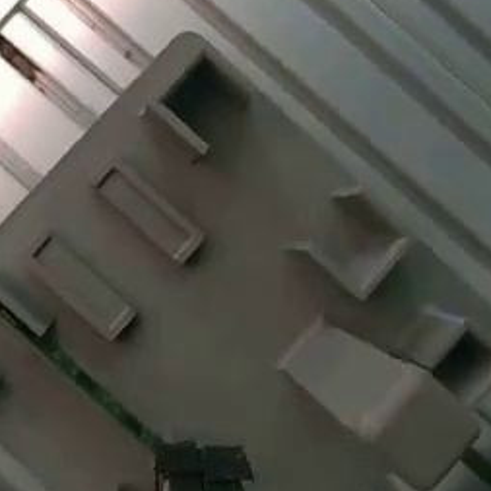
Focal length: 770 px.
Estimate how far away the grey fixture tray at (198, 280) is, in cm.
36.9
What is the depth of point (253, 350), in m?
0.36
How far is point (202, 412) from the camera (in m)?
0.36
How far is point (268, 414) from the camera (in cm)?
36.5
